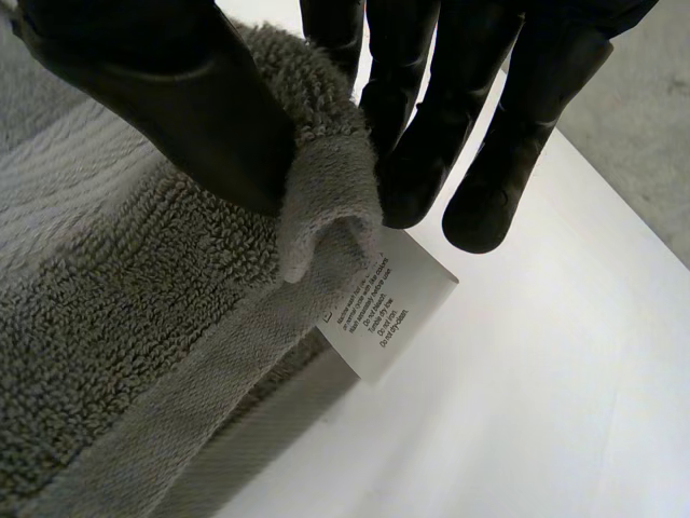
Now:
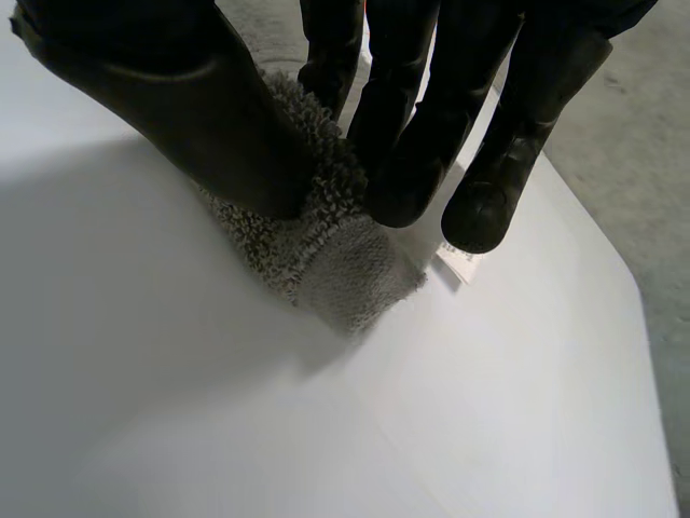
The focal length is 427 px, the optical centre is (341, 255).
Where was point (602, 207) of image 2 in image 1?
[675, 230]
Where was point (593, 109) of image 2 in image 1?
[656, 118]
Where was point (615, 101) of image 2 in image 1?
[684, 108]
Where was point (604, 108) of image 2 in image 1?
[670, 116]
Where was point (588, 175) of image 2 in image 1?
[654, 194]
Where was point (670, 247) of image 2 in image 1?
out of view
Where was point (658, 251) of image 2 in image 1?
out of view
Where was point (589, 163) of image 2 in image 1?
[655, 180]
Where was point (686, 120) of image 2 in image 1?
out of view
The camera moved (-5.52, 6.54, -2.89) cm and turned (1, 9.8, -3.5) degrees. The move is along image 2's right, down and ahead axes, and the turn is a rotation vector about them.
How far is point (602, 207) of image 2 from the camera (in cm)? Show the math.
In image 1: (675, 230)
Lens distortion: small
With the camera's turn undone = (675, 230) rotated by (-1, -9.8, 3.5) degrees = (571, 256)
Shift in y = 256 - 207 = 49 px
Pixels from centre = 256 - 255 = 1 px
Depth = (focal length * move down - pixels from centre * move ahead) / shift = (427 * 6.54 - 1 * (-2.89)) / 49 = (2792.58 - (-2.89)) / 49 = 2795.47 / 49 = 57.1 cm
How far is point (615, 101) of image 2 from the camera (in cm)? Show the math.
In image 1: (684, 108)
Lens distortion: small
With the camera's turn undone = (684, 108) rotated by (-1, -9.8, 3.5) degrees = (583, 149)
Shift in y = 149 - 101 = 48 px
Pixels from centre = 149 - 255 = -106 px
Depth = (focal length * move down - pixels from centre * move ahead) / shift = (427 * 6.54 - (-106) * (-2.89)) / 48 = (2792.58 - 306.34) / 48 = 2486.24 / 48 = 51.8 cm
